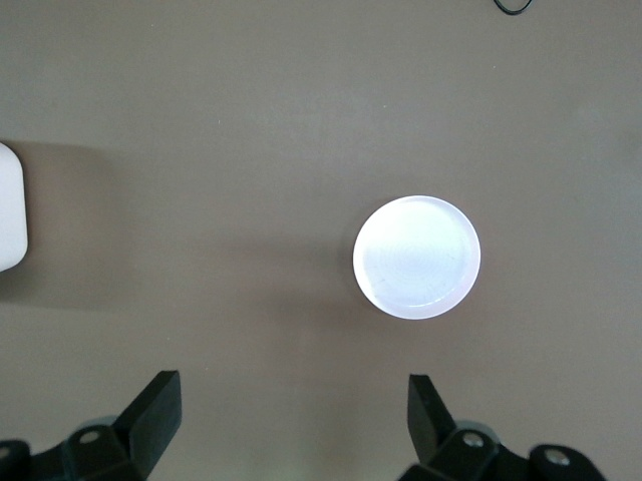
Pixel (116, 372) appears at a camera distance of 64 centimeters.
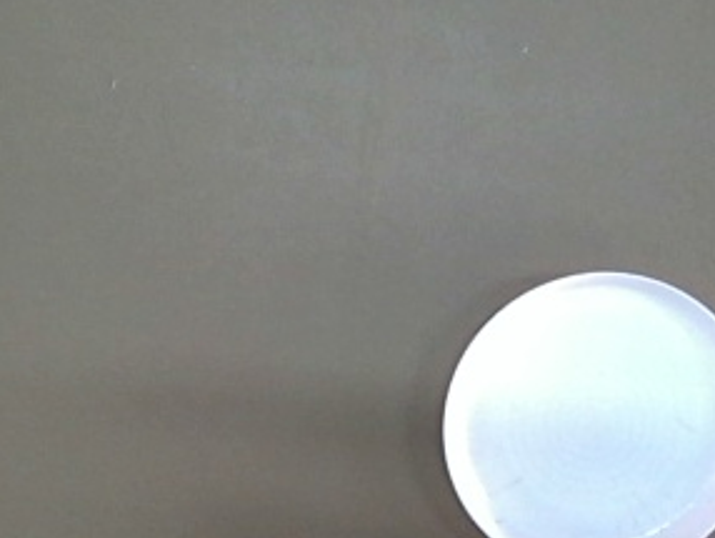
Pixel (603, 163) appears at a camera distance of 57 centimeters.
